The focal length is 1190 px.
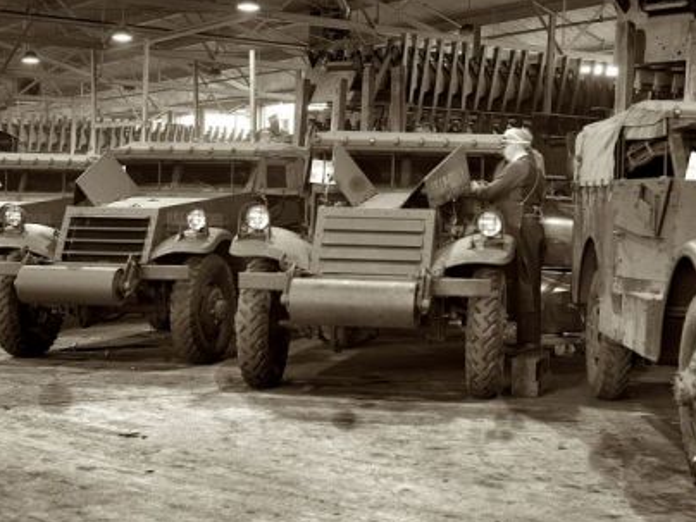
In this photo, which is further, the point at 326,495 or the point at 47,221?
the point at 47,221

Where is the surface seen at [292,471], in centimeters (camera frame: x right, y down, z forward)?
(-25, 94, 530)

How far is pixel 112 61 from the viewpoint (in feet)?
90.2

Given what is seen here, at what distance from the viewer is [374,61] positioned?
575 inches

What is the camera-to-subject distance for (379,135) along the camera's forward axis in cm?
862

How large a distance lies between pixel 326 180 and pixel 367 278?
144 centimetres

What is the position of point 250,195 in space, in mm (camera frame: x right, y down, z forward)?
(-777, -523, 9449)

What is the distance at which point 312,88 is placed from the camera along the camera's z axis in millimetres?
14742

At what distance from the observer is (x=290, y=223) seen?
31.6 ft

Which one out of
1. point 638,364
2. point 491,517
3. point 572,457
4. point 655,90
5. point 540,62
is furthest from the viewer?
point 540,62

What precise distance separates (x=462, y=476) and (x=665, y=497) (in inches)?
34.2

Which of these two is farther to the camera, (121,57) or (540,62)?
(121,57)

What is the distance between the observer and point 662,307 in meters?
5.76

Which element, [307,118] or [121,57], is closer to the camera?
[307,118]

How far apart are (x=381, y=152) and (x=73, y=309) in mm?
2556

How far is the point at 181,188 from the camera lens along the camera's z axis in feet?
31.7

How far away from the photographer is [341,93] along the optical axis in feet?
48.4

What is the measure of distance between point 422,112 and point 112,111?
2145cm

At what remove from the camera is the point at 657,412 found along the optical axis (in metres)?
7.15

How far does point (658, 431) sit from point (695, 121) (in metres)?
1.70

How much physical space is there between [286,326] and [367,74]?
7542 millimetres

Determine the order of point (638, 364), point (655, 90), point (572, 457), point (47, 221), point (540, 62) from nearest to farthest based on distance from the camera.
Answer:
point (572, 457), point (638, 364), point (47, 221), point (655, 90), point (540, 62)

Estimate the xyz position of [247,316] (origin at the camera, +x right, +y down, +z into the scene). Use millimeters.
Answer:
(-622, 340, 7315)
